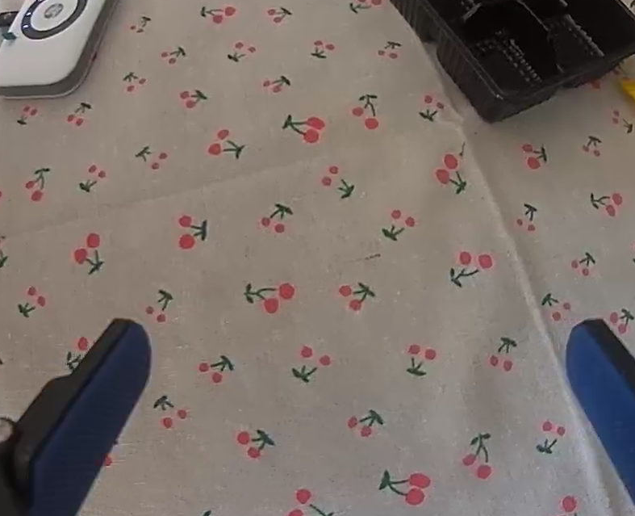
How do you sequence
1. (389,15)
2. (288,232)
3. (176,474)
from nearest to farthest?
1. (176,474)
2. (288,232)
3. (389,15)

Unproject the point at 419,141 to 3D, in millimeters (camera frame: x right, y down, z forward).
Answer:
(44, -50, 208)

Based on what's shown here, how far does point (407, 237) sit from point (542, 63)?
11.6 centimetres

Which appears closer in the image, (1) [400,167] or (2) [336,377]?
(2) [336,377]

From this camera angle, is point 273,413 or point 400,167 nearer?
point 273,413

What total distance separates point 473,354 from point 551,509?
0.233 feet

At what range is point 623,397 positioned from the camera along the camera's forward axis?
0.08 metres

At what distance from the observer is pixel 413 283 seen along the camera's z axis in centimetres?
18.8

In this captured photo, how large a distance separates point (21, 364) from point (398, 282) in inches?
6.17

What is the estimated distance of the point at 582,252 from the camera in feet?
0.63

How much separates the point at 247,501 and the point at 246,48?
200mm

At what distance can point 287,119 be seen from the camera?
0.21 m

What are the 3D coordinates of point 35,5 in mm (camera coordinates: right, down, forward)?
(-164, -134, 221)

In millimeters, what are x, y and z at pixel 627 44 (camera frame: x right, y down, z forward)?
(152, -101, 192)

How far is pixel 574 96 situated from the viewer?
218 millimetres

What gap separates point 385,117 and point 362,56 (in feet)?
0.12

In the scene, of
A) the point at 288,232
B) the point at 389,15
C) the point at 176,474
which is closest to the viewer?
the point at 176,474

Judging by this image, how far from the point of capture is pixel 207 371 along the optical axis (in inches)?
6.99

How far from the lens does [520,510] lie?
158 millimetres

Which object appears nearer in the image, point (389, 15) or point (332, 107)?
point (332, 107)

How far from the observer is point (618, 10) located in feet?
0.67

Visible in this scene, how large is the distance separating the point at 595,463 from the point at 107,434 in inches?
6.74

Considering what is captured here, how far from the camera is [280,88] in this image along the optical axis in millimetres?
217
